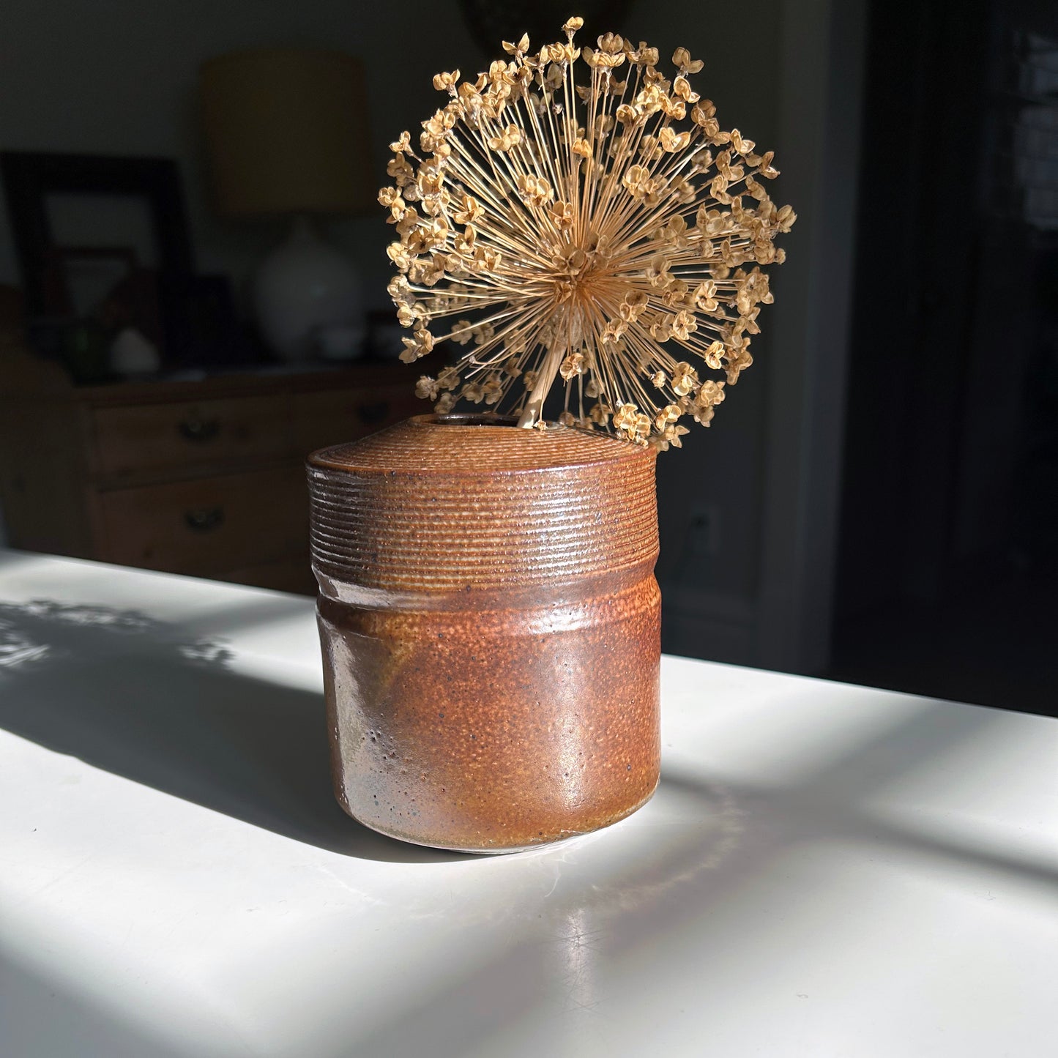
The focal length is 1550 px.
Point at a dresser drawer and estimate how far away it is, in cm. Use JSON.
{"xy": [207, 522], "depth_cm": 282.1}
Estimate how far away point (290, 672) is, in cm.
147.7
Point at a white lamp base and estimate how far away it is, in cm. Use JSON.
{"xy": [309, 299], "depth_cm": 303.2}
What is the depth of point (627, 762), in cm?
121.4
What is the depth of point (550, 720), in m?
1.183
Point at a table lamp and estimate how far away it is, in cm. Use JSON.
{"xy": [295, 178], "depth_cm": 289.1}
